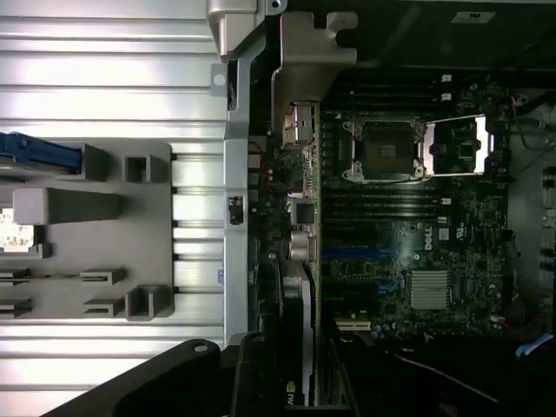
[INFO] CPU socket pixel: 390,152
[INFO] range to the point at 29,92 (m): 0.40
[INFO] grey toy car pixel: Grey toy car not visible
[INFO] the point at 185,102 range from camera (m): 0.40
